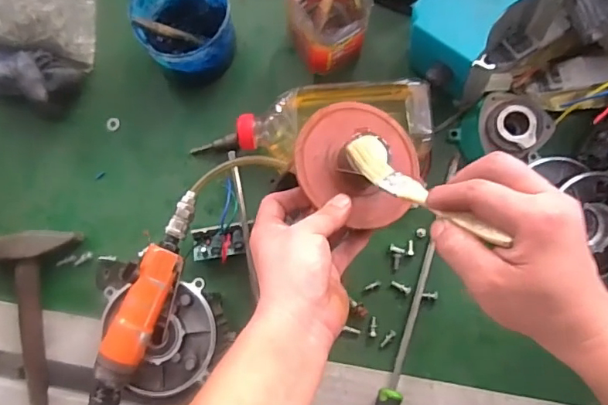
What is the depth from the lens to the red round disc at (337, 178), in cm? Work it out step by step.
Edge pixels: (356, 102), (356, 231)
Real span parallel to the image plane ≈ 11.3 cm
Span in the image = 231 − 102 = 129 px
Focal length ≈ 490 px
Depth = focal length × real span / span in the image = 490 × 11.3 / 129 = 42.9 cm
